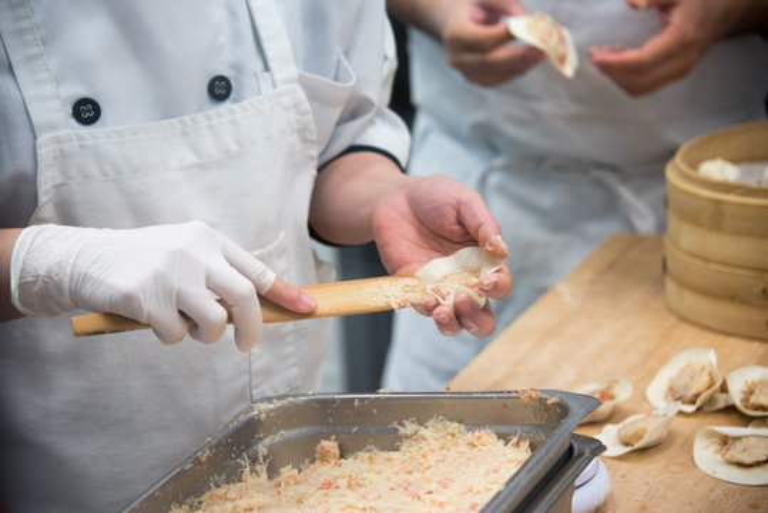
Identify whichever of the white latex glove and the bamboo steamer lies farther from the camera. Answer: The bamboo steamer
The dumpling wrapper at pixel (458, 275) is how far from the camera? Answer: 989 millimetres
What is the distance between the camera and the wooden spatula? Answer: 931 millimetres
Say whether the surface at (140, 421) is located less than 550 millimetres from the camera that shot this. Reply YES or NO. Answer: NO
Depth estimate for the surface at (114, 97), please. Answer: 949 millimetres
